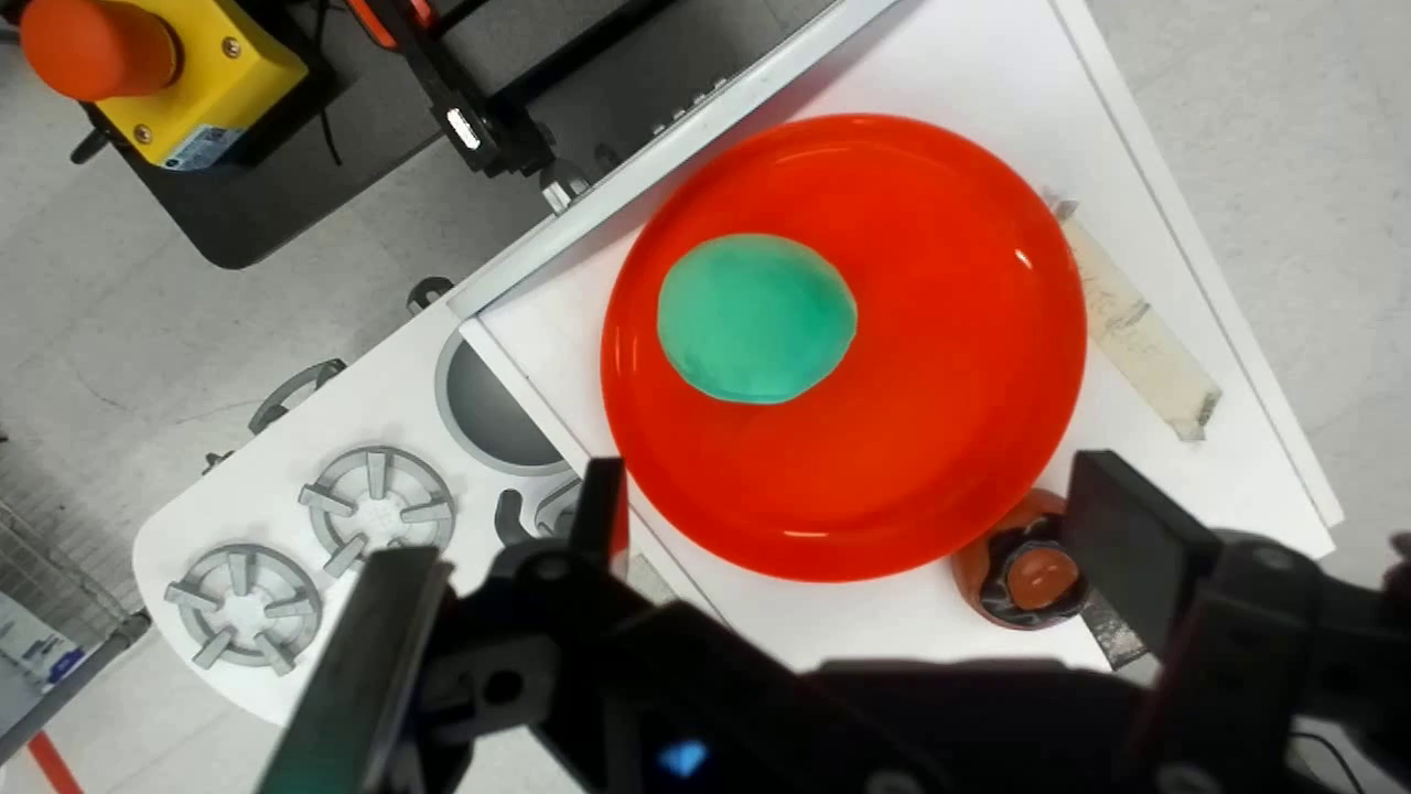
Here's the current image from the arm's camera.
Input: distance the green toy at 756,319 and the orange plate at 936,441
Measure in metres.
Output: Just about 0.114 metres.
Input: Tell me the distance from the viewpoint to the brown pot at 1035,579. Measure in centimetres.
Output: Depth: 32.9 centimetres.
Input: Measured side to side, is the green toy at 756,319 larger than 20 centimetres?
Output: nope
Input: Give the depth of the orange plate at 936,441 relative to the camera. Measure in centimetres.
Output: 33.1 centimetres.
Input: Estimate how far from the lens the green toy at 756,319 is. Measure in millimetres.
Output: Close to 261 millimetres.
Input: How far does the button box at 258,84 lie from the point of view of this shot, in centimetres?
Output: It's roughly 34.3 centimetres from the lens.
